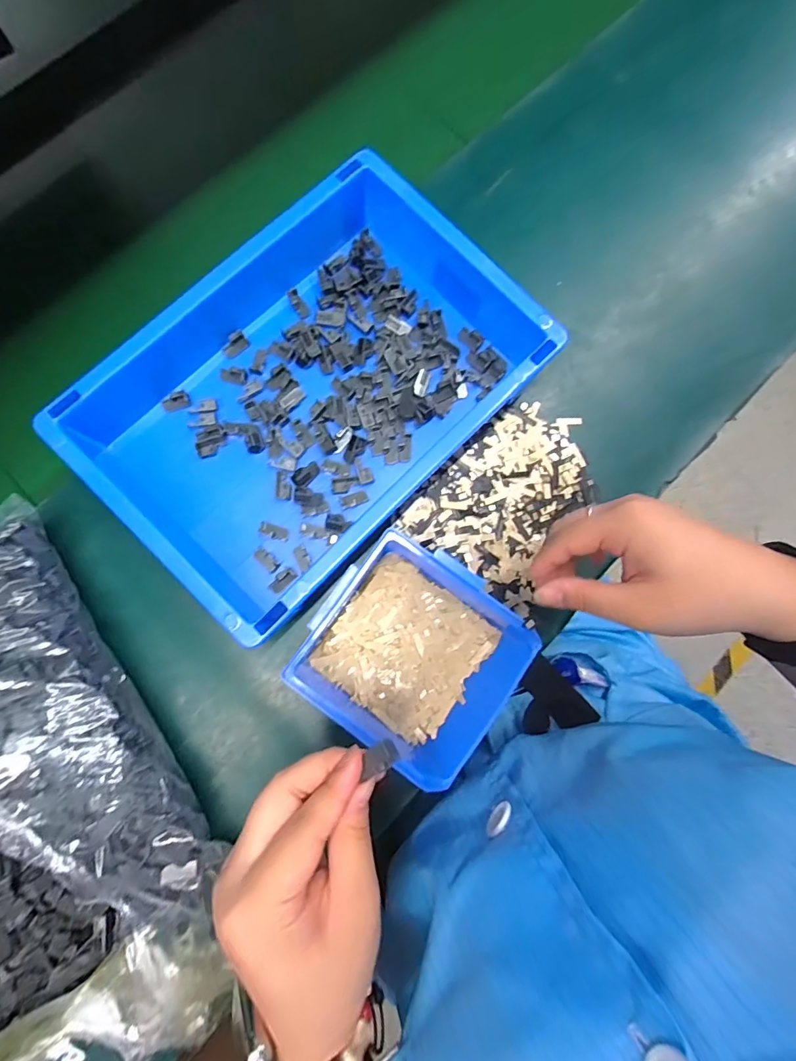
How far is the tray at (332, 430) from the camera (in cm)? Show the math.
Edges: (144, 546), (464, 233)
Real span ≈ 33.6 cm
Span in the image = √((464 - 144)² + (546 - 233)²) = 448 px
Focal length ≈ 460 px
Depth = focal length × real span / span in the image = 460 × 33.6 / 448 = 34.5 cm
